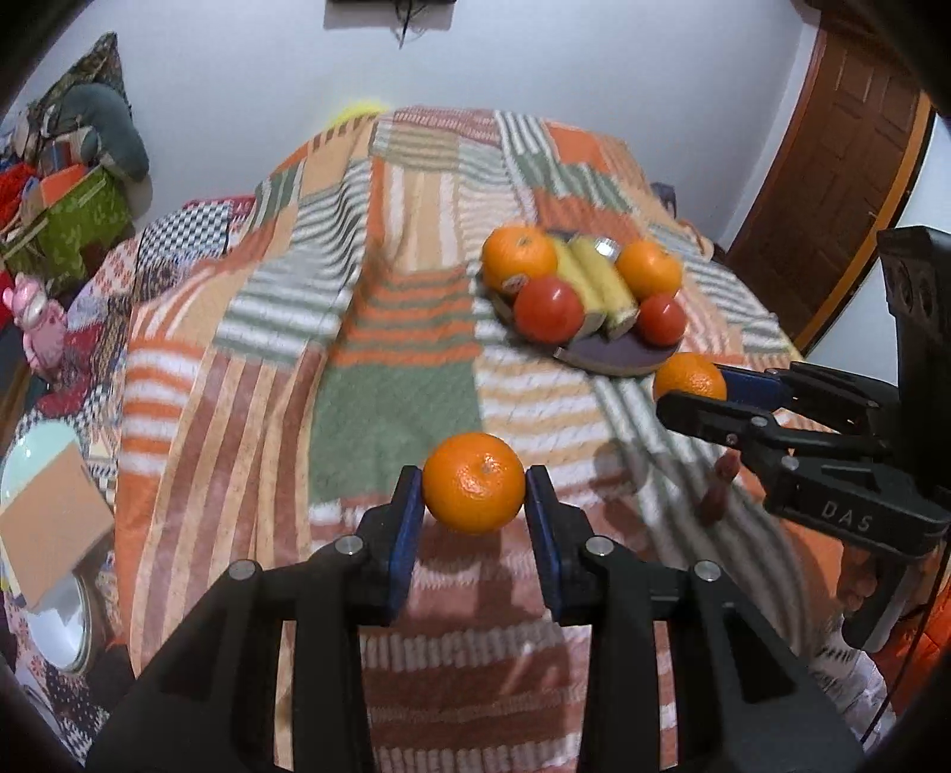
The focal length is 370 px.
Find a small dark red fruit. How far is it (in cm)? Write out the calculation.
Location: (550, 312)
Edges: (523, 287), (572, 336)
Apparent span = sqrt((572 - 523)^2 + (336 - 287)^2) = 69 px
Real span ≈ 4.9 cm
Depth = focal length * real span / apparent span = 370 * 4.9 / 69 = 26.3 cm
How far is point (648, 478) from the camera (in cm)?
21.3
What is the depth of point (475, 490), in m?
0.104
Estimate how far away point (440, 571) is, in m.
0.163
